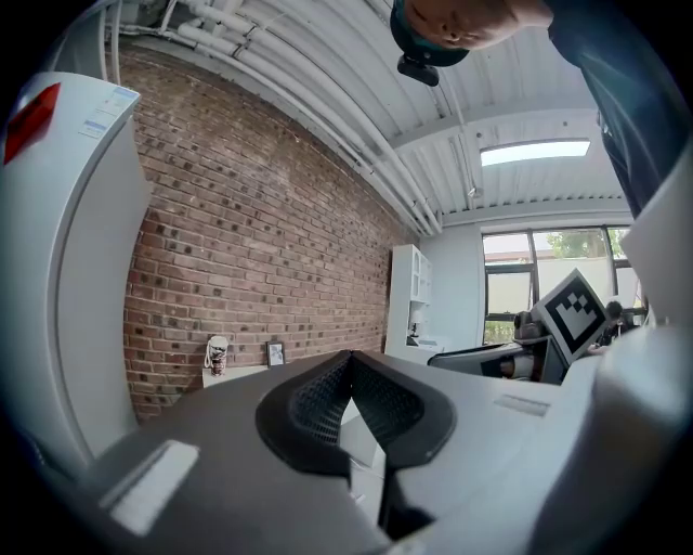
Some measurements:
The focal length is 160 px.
**Question:** So which is further, the spot at pixel (465, 307) or the spot at pixel (403, 175)?
**Answer:** Between the spot at pixel (465, 307) and the spot at pixel (403, 175), the greater distance from the camera belongs to the spot at pixel (465, 307).

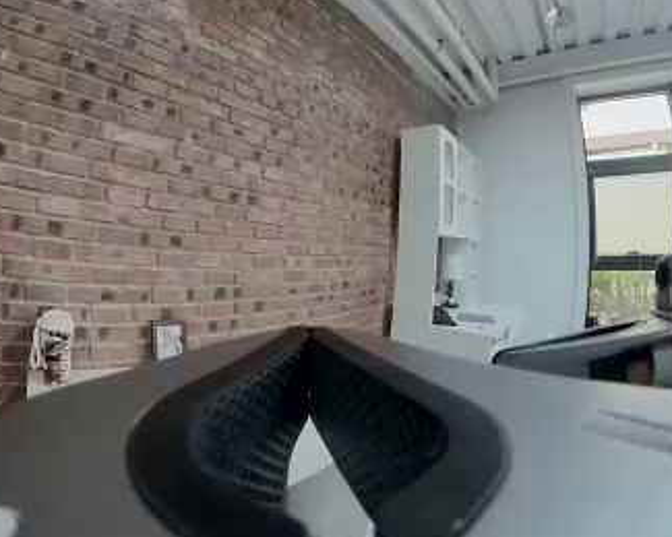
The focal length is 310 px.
**Question:** So which is further, the spot at pixel (362, 348) or the spot at pixel (282, 195)?
**Answer:** Between the spot at pixel (362, 348) and the spot at pixel (282, 195), the greater distance from the camera belongs to the spot at pixel (282, 195).

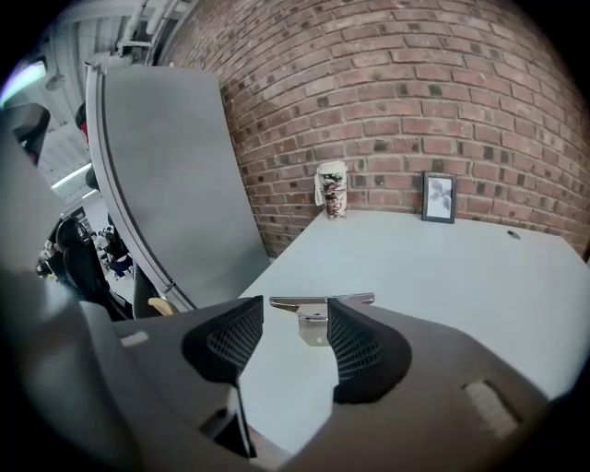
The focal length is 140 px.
**Question:** So which is further, the spot at pixel (354, 192) or the spot at pixel (283, 175)?
**Answer:** Between the spot at pixel (354, 192) and the spot at pixel (283, 175), the greater distance from the camera belongs to the spot at pixel (283, 175).

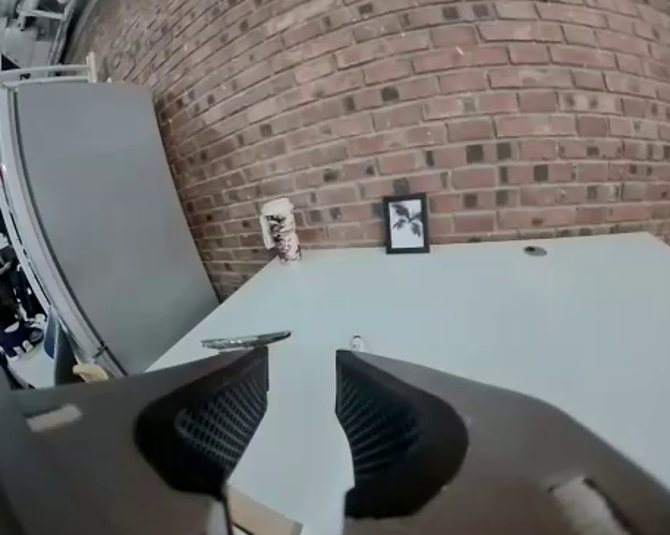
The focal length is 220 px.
**Question:** So which is further, the spot at pixel (162, 282) or the spot at pixel (115, 157)?
**Answer:** Between the spot at pixel (162, 282) and the spot at pixel (115, 157), the greater distance from the camera belongs to the spot at pixel (162, 282).

